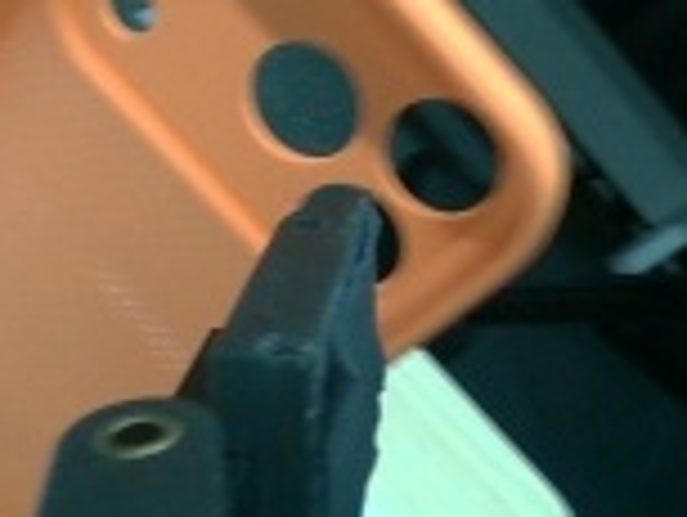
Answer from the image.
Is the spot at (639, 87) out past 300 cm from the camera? No.
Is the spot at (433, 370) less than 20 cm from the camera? No.
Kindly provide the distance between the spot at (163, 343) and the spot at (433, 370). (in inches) Around 9.6 in.
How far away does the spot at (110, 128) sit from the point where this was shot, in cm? Around 12.8 cm.
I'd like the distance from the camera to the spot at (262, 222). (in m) Around 0.127 m.
